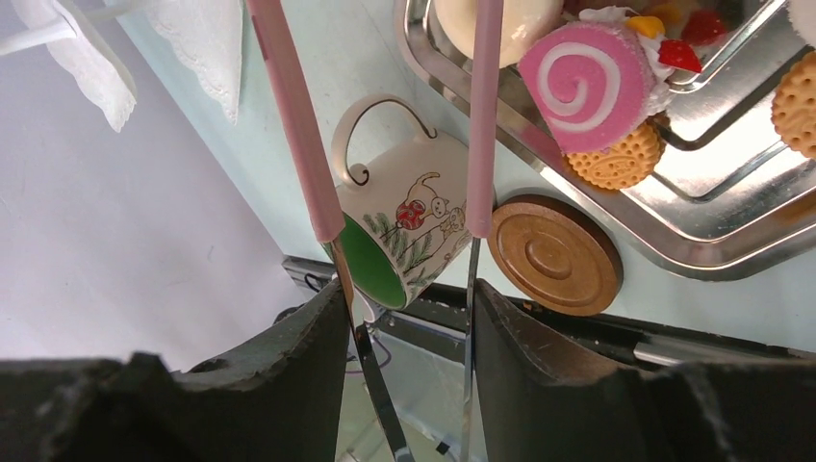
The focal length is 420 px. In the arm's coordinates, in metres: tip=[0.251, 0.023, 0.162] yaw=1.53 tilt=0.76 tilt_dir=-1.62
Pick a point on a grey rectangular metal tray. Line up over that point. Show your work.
Grey rectangular metal tray: pixel (715, 217)
Going straight down, the gripper lands at: (564, 142)
Offset right in the picture ≈ 0.074 m
Offset up in the picture ≈ -0.040 m
Picture right, in the arm's axes = (cos(yaw), sin(yaw)) = (cos(1.53), sin(1.53)) = (0.041, 0.999)
Picture up, in the arm's axes = (-sin(yaw), cos(yaw)) = (-0.999, 0.041)
Move = offset right · picture right + offset up · picture up = 0.074 · (0.041, 0.999) + (-0.040) · (-0.999, 0.041) = (0.043, 0.072) m
Goal = tip + move = (0.251, 0.023) + (0.043, 0.072) = (0.294, 0.095) m
Distance to move = √(0.043² + 0.072²) = 0.084 m
Already lined up (within 0.02 m)? 0.084 ≥ 0.02, so no
